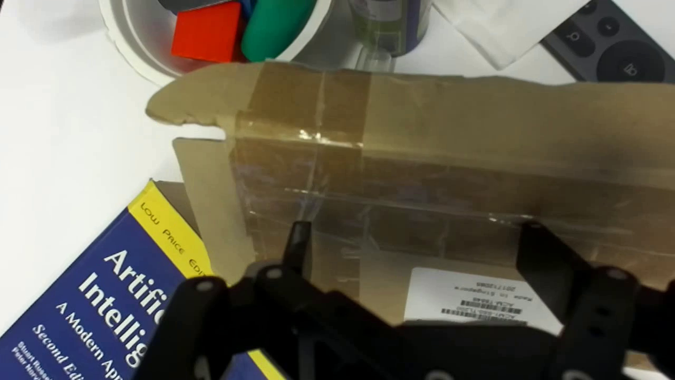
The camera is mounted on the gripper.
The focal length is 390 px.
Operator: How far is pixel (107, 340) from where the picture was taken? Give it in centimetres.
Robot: Relative to the camera, pixel (107, 340) sits at a depth of 25.0 centimetres.
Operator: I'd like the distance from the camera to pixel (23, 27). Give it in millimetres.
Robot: Pixel (23, 27) is at a depth of 307 millimetres.
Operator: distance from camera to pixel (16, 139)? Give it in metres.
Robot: From where the picture was taken, pixel (16, 139) is about 0.309 metres away.
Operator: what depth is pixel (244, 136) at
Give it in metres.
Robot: Pixel (244, 136) sits 0.141 metres from the camera.
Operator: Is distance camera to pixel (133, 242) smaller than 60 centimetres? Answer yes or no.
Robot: yes
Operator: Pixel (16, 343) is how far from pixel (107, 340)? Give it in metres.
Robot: Going straight from pixel (107, 340) to pixel (16, 343) covers 0.069 metres.
